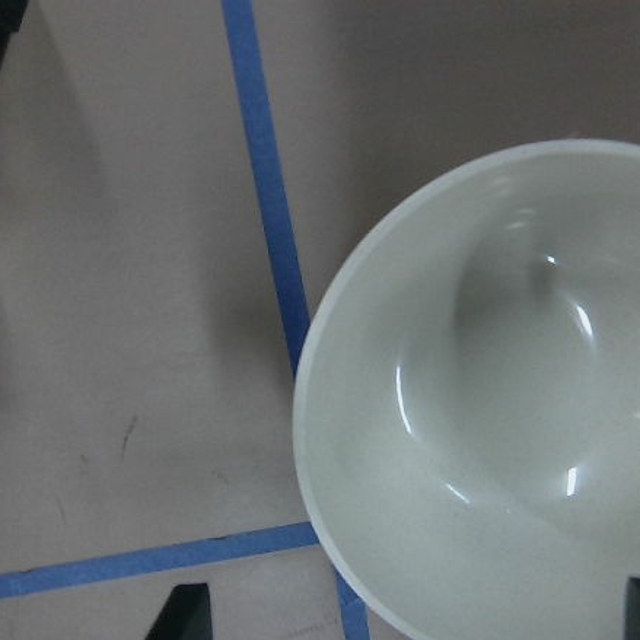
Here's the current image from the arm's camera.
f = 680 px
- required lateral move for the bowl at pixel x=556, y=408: right
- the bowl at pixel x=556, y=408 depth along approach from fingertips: 9.9 centimetres
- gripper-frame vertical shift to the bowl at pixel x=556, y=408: up by 2.5 centimetres
